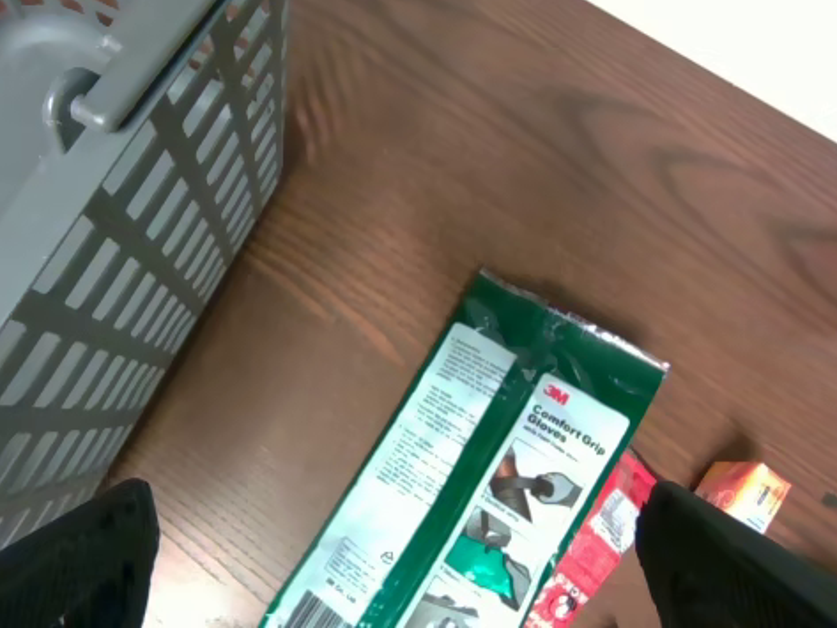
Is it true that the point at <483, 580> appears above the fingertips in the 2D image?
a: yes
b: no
b: no
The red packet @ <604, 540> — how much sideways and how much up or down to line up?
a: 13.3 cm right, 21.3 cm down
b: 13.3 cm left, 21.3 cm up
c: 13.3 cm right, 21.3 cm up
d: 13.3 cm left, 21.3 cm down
a: 13.3 cm right, 21.3 cm down
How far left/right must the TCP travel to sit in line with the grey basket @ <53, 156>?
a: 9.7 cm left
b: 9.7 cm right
a: 9.7 cm left
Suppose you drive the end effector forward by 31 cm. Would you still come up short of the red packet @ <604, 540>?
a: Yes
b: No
b: No
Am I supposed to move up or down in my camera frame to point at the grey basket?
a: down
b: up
b: up
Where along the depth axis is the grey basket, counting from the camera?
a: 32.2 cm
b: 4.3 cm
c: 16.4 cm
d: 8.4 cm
c: 16.4 cm
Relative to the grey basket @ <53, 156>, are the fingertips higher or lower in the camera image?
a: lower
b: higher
a: lower
